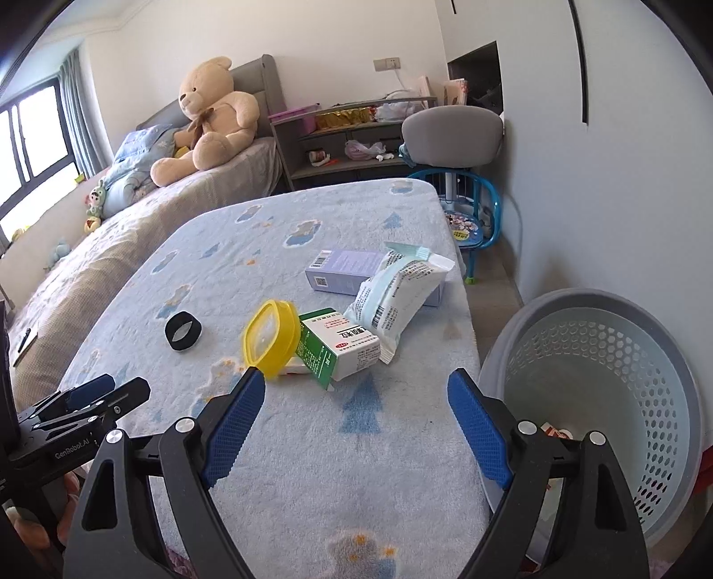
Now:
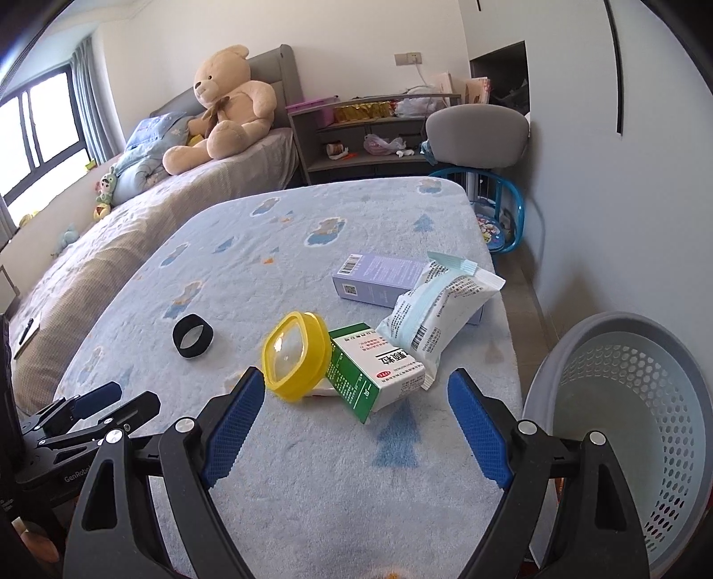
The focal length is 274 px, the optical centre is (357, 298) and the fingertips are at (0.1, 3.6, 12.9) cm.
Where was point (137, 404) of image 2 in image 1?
[127, 388]
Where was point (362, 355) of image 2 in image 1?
[325, 332]
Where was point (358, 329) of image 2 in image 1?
[324, 312]
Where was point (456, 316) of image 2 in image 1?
[412, 297]
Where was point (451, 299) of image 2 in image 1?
[405, 281]
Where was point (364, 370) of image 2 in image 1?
[325, 343]
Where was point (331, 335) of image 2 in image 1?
[300, 318]
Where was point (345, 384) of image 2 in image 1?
[311, 357]
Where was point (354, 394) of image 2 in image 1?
[318, 365]
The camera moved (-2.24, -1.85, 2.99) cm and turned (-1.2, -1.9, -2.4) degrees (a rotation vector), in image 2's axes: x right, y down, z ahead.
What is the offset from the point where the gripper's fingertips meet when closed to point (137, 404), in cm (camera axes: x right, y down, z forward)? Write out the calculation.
Same point in image 1: (127, 388)
Lens distortion: too large to triangulate
Estimated depth ≈ 12.8 cm
Right of the camera ≈ -14.7 cm
Down from the camera ≈ 7.1 cm
From the fingertips = (right, down, depth) - fingertips = (-14.7, 7.1, 12.8) - (0.1, 3.6, 12.9) = (-14.8, 3.5, -0.1) cm
Would the fingertips close on that exact spot? no
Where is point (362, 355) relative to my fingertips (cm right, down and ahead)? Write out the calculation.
Same point in image 1: (325, 332)
Lens distortion: small
With the camera's turn undone = (325, 332) rotated by (1.2, 1.9, 2.4) degrees = (333, 325)
Disparity in y = 325 - 355 = -30 px
Pixels from centre = 325 - 298 = 27 px
Depth = (focal length × move down - pixels from centre × move ahead) / disparity = (274 × (-1.85) - 27 × 2.99) / (-30) = (-506.9 - 80.73) / (-30) = -587.63 / (-30) = 19.6 cm
Right of the camera = (x - centre x) × depth / focal length = (362 - 357) × 19.6 / 274 = 0.4 cm
Down from the camera = (y - centre y) × depth / focal length = (355 - 298) × 19.6 / 274 = 4.1 cm
From the fingertips = (right, down, depth) - fingertips = (0.4, 4.1, 19.6) - (0.1, 3.6, 12.9) = (0.3, 0.5, 6.7) cm
Would the fingertips close on that exact spot? no
